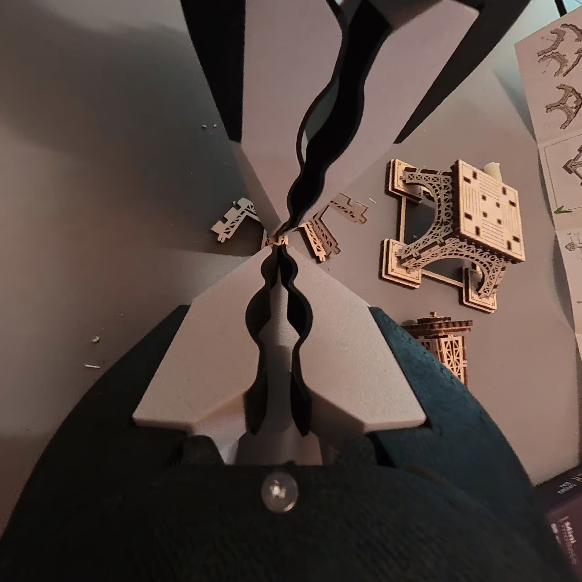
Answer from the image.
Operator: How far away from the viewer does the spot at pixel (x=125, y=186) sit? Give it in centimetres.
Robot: 13.8cm
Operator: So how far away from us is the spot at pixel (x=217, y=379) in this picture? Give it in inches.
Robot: 2.9in
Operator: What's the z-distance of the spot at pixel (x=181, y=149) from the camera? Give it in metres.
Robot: 0.152m
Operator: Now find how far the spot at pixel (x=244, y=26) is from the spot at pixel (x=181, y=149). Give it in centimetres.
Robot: 9.8cm
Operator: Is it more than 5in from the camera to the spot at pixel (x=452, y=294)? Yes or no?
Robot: Yes
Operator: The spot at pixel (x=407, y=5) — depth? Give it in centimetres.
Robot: 7.6cm
